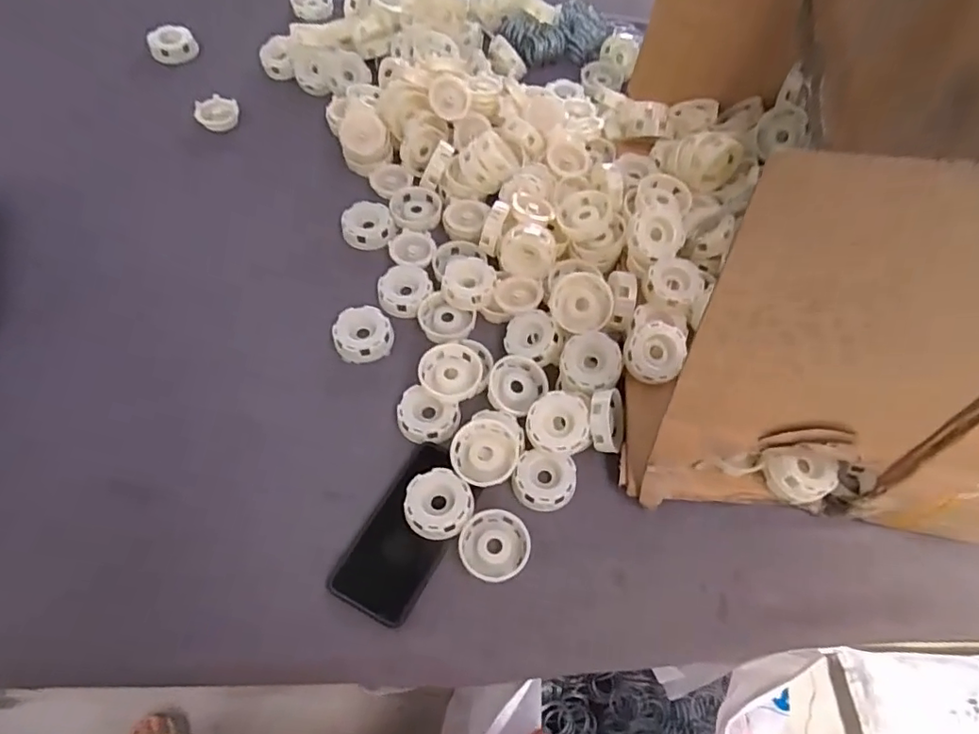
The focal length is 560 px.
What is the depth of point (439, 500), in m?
0.491
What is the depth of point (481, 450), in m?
0.517
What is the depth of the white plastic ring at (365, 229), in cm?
66.6
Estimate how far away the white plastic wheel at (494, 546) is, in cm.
50.1
